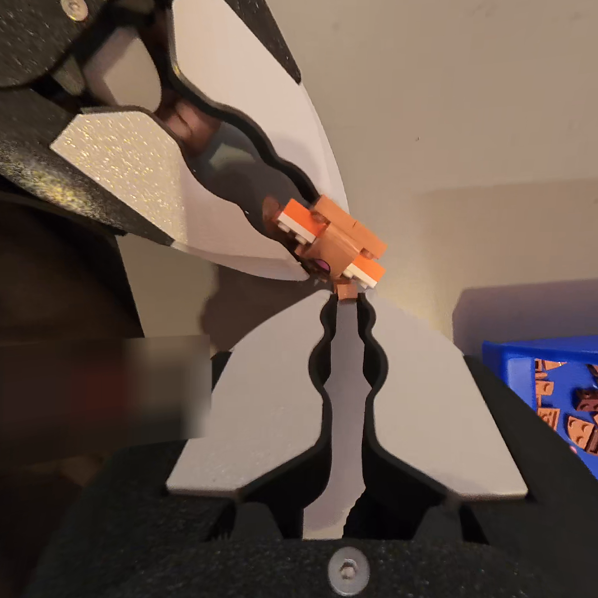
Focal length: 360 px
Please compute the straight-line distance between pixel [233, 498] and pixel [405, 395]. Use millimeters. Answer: Close to 41 mm.
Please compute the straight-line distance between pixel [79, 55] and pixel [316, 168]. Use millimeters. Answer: Close to 77 mm.
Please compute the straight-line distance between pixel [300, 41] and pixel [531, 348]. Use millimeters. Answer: Close to 198 mm.
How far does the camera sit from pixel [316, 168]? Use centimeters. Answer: I'd estimate 14.4 cm.
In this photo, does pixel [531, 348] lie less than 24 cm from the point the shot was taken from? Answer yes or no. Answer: Yes
